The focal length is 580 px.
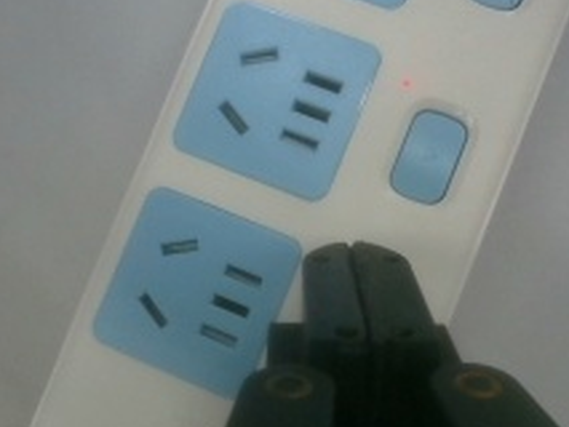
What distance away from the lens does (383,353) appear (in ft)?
0.242

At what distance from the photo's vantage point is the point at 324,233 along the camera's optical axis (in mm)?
114

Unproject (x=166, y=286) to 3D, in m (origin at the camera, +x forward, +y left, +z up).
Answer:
(0.116, 0.023, -0.015)

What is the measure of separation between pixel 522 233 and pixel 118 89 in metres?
0.109

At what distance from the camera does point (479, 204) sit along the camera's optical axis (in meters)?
0.112

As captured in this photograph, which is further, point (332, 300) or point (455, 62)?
point (455, 62)

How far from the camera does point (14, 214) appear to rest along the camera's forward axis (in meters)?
0.154

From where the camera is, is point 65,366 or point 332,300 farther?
point 65,366

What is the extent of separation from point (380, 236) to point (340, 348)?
42mm

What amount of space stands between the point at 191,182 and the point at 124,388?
43mm

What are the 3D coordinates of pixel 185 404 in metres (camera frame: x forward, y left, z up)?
(0.113, 0.019, -0.038)

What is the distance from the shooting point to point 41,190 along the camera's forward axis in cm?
15.4

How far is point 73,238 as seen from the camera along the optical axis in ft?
0.496

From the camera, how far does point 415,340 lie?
74 mm

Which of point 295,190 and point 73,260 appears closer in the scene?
point 295,190

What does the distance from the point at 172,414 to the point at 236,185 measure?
4.7cm

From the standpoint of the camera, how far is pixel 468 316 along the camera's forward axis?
137 mm

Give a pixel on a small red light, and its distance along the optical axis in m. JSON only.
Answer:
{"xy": [407, 81], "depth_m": 0.117}
